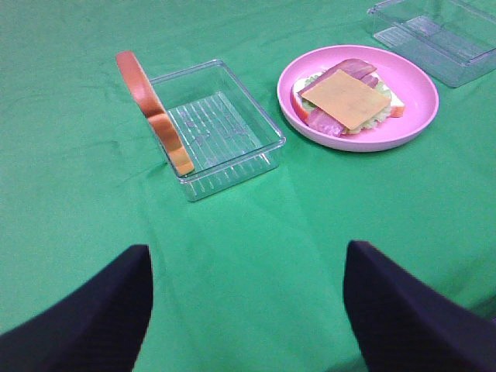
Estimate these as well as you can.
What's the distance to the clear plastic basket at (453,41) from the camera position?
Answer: It's about 25.0 inches away.
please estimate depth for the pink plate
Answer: Approximately 20.7 inches.
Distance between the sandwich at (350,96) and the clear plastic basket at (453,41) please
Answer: ~10.5 inches
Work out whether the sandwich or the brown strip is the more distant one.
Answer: The sandwich sits farther back.
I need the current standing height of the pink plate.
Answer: I'd say 1.2 inches.
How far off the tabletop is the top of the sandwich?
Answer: It reaches 1.4 inches.
